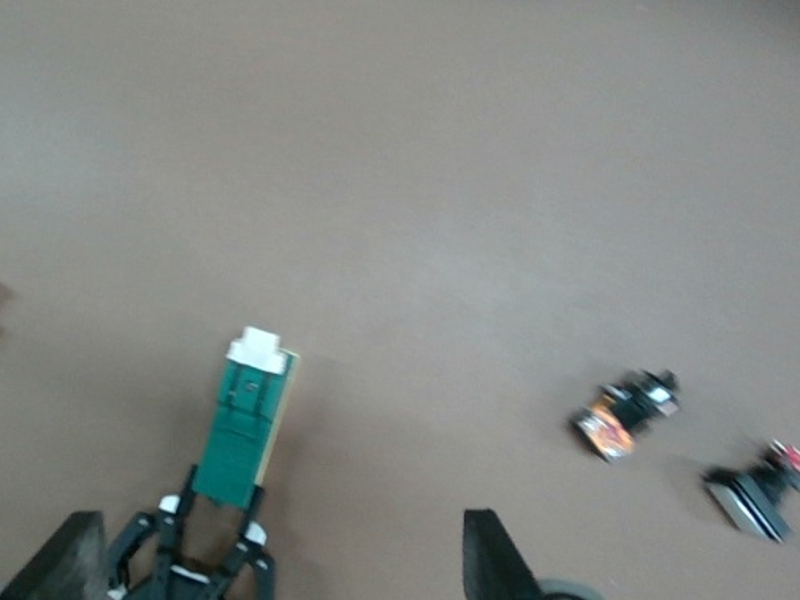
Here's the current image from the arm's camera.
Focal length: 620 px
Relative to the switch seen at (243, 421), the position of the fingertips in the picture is lower.
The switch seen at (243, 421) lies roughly 293 millimeters from the fingertips.
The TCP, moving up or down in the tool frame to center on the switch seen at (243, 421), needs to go 59 millimeters down.
